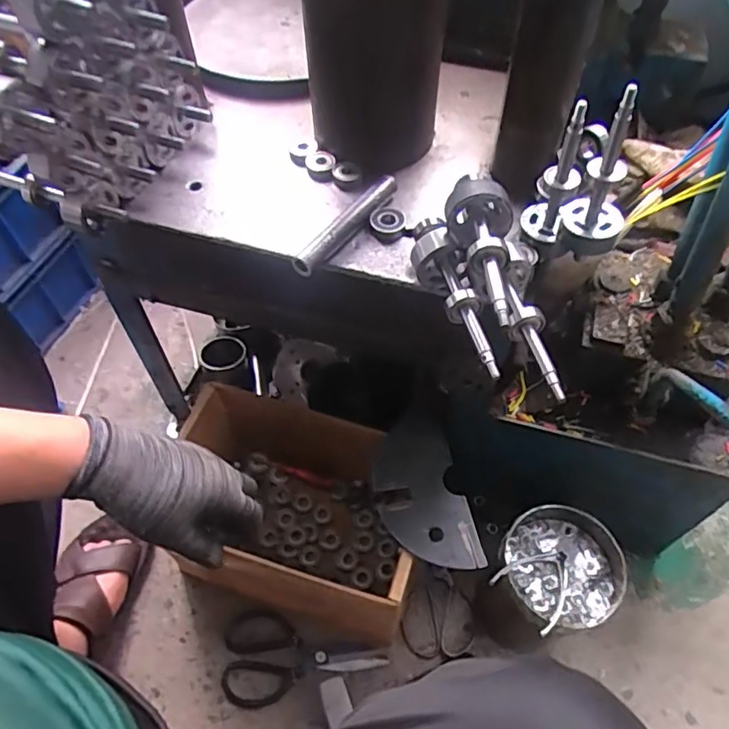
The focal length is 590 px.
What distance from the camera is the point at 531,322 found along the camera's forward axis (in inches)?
18.04

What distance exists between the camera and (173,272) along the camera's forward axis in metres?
0.595

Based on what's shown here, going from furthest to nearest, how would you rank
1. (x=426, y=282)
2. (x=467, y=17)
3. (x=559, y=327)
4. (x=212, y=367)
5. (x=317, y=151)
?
(x=212, y=367), (x=467, y=17), (x=559, y=327), (x=317, y=151), (x=426, y=282)

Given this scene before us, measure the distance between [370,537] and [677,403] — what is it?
428 millimetres

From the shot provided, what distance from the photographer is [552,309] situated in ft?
2.179

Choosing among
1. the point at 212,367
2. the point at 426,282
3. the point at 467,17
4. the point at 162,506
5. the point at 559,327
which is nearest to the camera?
the point at 162,506

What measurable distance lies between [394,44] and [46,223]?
0.735 metres

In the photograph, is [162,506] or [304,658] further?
[304,658]

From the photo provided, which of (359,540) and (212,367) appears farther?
(212,367)

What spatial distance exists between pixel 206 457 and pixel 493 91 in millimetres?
571

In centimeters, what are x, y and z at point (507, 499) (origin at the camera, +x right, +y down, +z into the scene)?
(20.0, 18.8, 80.8)

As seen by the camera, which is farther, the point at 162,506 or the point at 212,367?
the point at 212,367

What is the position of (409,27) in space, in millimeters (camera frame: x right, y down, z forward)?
(38, -277, 477)

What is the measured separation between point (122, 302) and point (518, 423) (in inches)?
18.77

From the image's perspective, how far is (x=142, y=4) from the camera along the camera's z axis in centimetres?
52.0

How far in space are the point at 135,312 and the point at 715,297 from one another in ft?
2.123

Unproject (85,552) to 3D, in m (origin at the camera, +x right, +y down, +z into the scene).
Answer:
(-0.371, 0.250, 0.802)

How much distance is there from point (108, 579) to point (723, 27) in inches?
46.15

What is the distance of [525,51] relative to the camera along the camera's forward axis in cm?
50.7

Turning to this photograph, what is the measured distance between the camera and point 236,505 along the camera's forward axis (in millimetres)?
502

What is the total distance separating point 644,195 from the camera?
1.875 ft

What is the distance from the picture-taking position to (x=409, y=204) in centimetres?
60.1

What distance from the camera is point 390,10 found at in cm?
46.1
